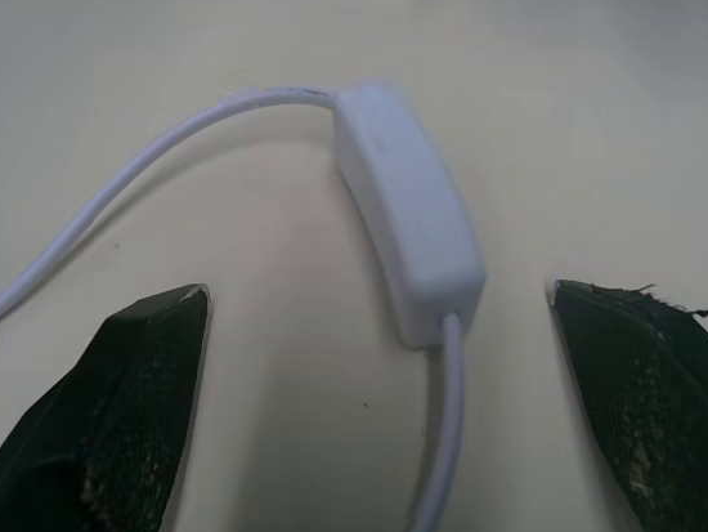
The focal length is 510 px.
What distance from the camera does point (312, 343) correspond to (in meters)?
0.105

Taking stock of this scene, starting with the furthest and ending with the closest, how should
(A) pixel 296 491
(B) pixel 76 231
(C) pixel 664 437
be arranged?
(B) pixel 76 231
(A) pixel 296 491
(C) pixel 664 437

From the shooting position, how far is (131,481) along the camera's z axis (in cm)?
6.8

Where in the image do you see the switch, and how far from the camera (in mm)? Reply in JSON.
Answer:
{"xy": [407, 206], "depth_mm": 93}

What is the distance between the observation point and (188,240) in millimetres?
120

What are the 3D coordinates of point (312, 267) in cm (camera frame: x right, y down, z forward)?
(-0.9, 0.0, 11.5)

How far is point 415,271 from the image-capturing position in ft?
0.280

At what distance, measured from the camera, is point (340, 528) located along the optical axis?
87 mm

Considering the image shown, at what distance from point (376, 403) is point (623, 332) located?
0.045 meters

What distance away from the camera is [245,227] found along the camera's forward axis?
0.398ft

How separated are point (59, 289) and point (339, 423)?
0.071 metres

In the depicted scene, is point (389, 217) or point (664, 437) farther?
point (389, 217)

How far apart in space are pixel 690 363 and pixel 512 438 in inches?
1.44

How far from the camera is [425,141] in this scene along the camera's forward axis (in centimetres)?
10.2

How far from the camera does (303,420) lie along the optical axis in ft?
0.317

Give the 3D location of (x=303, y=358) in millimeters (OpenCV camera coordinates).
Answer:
(-10, 19, 103)

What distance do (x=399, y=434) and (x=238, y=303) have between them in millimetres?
44

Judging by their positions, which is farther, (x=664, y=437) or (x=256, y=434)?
(x=256, y=434)
